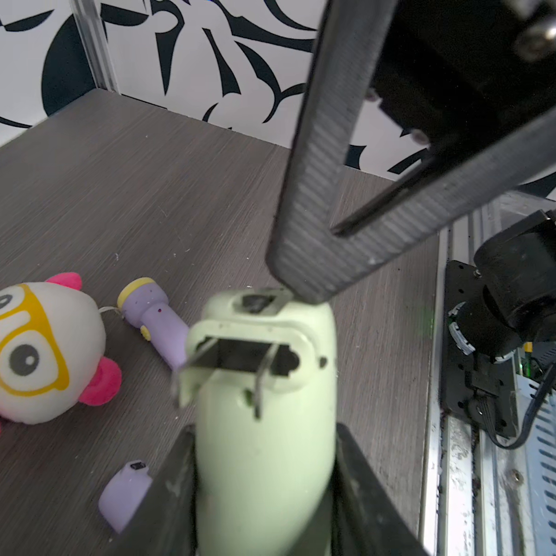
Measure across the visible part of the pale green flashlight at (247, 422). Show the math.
Real size ≈ 3.3 cm
Edges: (194, 422), (336, 422)
Apparent size = 336 − 194 = 142 px
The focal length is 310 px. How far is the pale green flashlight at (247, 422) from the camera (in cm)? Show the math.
Depth = focal length × real size ÷ apparent size = 310 × 3.3 ÷ 142 = 7.2 cm
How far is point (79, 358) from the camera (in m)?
0.264
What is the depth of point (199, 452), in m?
0.074
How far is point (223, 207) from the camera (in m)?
0.475
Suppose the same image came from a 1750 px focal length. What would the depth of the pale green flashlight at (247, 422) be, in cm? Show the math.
Depth = focal length × real size ÷ apparent size = 1750 × 3.3 ÷ 142 = 40.7 cm
